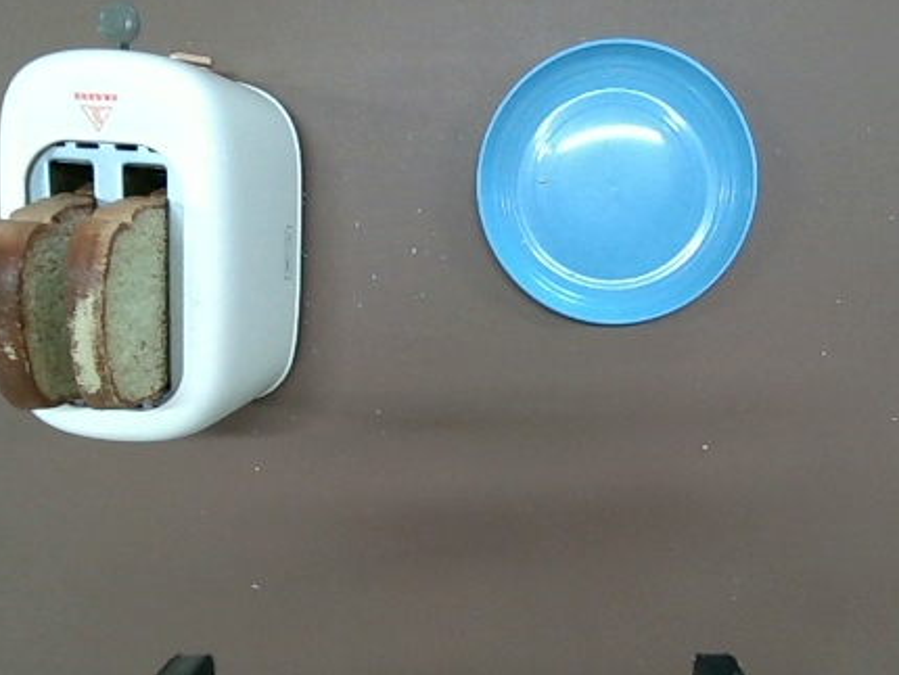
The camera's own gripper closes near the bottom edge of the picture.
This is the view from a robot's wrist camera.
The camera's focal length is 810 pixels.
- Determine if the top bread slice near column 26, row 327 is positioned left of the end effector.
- yes
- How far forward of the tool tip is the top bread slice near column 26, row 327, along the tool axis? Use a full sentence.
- Only counting the approach direction, the top bread slice near column 26, row 327 is forward of the fingertip plane by 9.2 in.
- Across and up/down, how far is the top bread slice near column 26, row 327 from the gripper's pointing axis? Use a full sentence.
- To line the gripper up with the top bread slice near column 26, row 327 in its own frame, it should move 8.9 in to the left and 2.4 in up.
